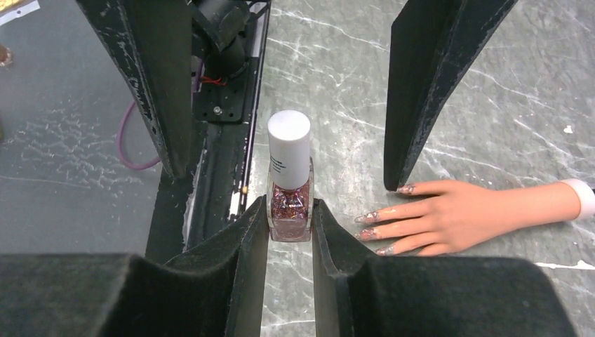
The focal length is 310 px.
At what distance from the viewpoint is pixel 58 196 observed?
436 millimetres

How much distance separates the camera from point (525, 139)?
0.411 metres

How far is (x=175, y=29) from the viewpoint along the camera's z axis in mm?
110

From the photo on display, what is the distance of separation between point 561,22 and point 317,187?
454 millimetres

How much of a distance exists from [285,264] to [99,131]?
1.146 ft

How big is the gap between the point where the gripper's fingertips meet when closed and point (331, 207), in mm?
260

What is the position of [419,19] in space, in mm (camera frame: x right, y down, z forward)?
(40, -50, 103)

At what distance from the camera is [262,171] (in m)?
0.427

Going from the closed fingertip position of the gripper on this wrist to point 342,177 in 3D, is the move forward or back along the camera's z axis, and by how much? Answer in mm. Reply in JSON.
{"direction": "forward", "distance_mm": 265}

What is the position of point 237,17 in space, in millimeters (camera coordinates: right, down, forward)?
(-80, -183, 371)

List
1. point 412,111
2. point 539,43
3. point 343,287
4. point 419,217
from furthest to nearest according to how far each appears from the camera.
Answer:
1. point 539,43
2. point 419,217
3. point 412,111
4. point 343,287

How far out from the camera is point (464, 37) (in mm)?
87

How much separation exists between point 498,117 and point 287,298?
37.7 centimetres

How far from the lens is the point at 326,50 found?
18.90 inches

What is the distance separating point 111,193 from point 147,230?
0.267ft

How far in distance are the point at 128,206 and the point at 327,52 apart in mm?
372

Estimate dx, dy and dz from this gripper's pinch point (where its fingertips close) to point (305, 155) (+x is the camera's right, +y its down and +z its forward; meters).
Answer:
(0.007, -0.023, -0.035)

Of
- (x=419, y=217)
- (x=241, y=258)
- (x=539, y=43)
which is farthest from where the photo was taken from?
(x=539, y=43)

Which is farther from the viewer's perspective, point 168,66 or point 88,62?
point 88,62

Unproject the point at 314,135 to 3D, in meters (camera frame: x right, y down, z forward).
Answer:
(0.017, -0.046, 0.437)

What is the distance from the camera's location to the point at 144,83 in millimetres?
96

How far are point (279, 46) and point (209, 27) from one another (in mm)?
160

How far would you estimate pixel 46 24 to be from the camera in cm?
54.1

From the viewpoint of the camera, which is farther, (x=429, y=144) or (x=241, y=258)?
(x=429, y=144)

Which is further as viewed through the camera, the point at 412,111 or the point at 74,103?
the point at 74,103

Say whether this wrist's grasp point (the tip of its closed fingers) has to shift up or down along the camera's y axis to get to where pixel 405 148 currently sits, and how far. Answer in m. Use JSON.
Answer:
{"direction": "up", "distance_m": 0.026}

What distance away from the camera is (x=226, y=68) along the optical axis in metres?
0.440
